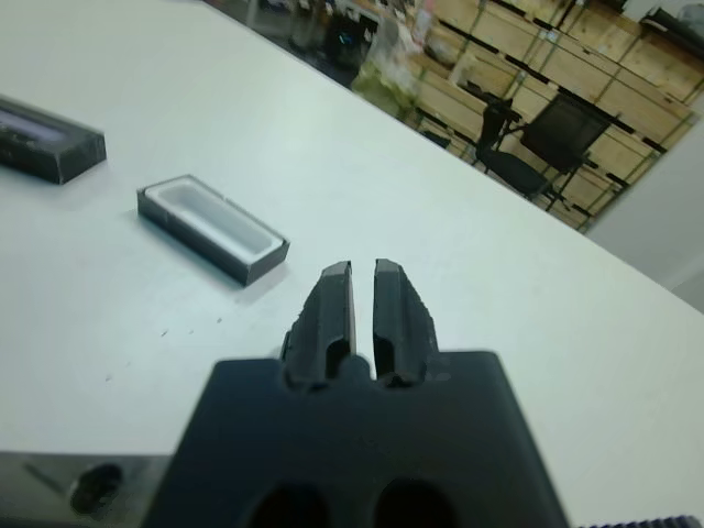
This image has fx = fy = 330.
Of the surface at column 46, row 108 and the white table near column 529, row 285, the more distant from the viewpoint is the white table near column 529, row 285.
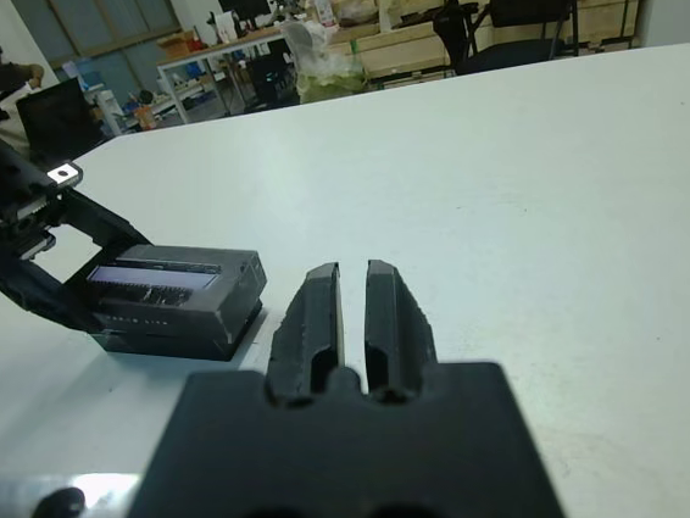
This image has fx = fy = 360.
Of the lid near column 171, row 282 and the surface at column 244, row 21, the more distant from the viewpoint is the surface at column 244, row 21.
